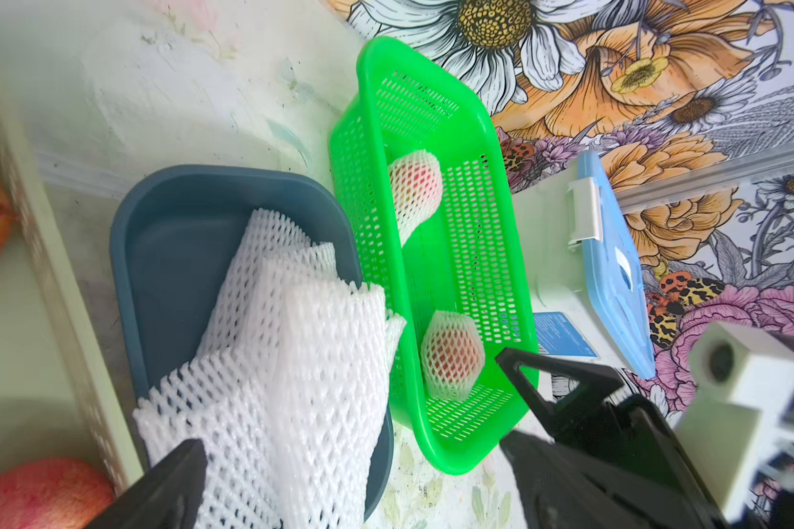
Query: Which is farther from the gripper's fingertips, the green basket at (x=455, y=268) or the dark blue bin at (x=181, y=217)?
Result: The green basket.
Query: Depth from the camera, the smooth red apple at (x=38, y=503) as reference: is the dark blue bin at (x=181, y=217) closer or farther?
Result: Farther.
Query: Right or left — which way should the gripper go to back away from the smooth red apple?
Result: Right.
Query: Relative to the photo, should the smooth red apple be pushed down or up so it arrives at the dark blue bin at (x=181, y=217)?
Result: Up.
